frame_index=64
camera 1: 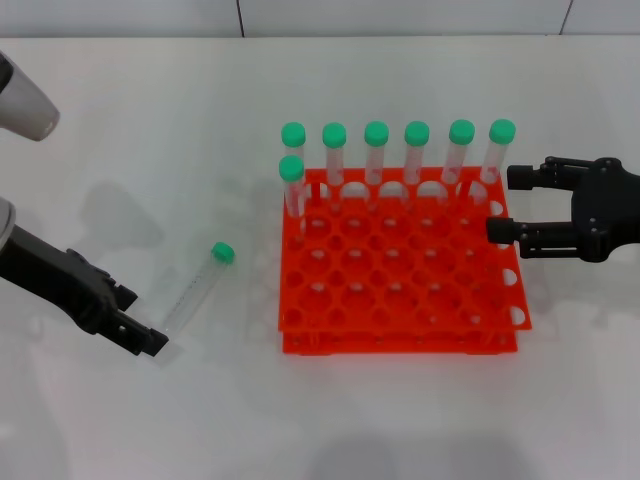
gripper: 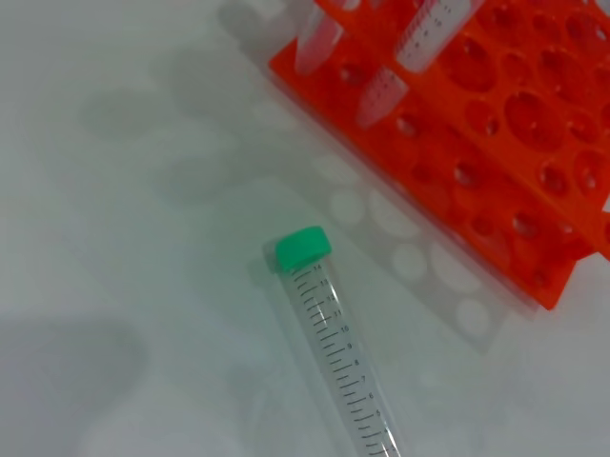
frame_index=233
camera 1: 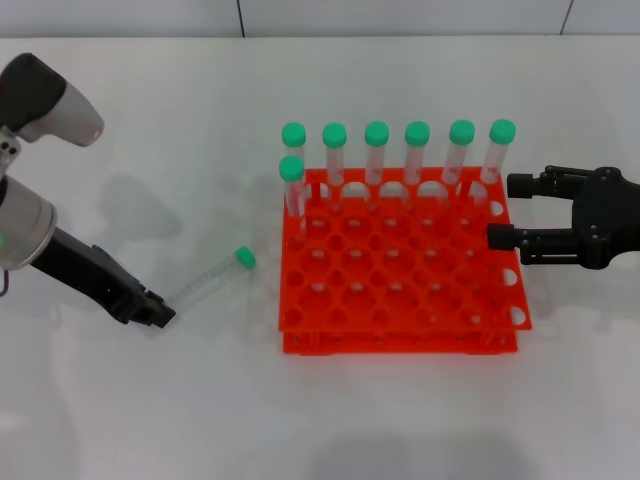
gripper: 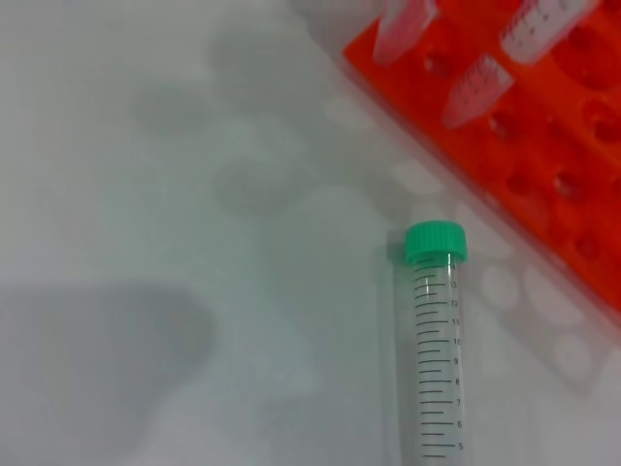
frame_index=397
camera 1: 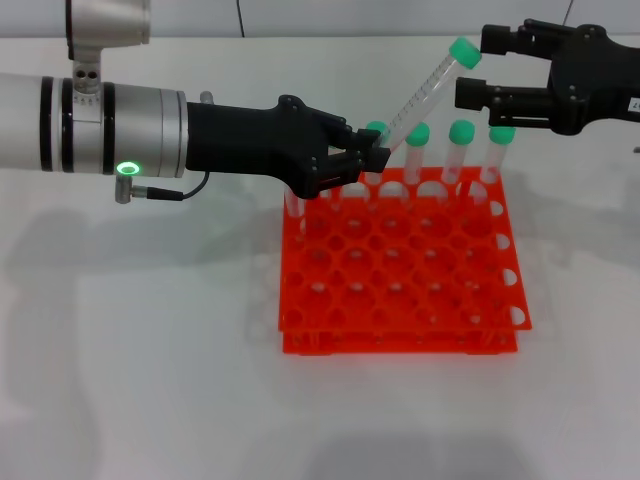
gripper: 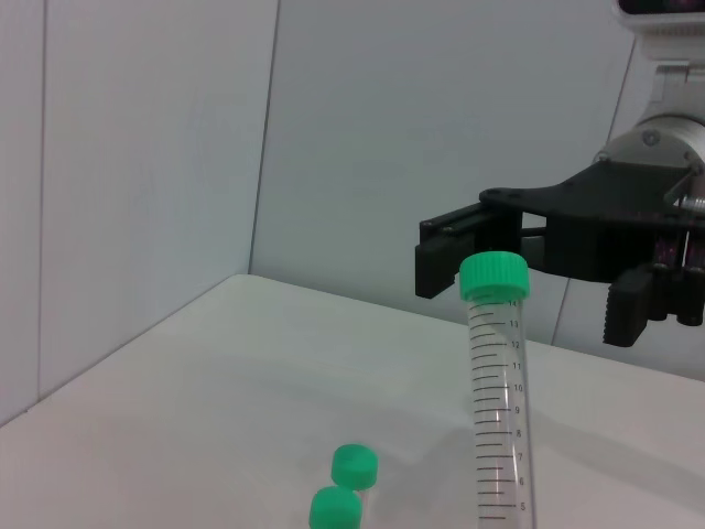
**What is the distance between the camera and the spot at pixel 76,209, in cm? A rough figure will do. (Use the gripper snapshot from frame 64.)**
21 cm

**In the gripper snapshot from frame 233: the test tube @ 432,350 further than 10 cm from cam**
yes

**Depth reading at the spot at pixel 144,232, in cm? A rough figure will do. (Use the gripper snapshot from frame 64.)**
22 cm

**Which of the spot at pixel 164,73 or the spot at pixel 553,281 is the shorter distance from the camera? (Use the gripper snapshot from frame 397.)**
the spot at pixel 164,73

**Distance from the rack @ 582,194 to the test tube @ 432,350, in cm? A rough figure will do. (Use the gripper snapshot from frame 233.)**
10 cm

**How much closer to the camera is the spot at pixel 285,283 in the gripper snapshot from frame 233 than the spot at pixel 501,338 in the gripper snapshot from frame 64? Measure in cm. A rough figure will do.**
6 cm

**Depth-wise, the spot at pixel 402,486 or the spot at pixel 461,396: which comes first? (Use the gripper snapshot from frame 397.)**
the spot at pixel 402,486

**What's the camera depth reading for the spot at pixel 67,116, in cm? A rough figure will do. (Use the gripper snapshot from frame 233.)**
19 cm

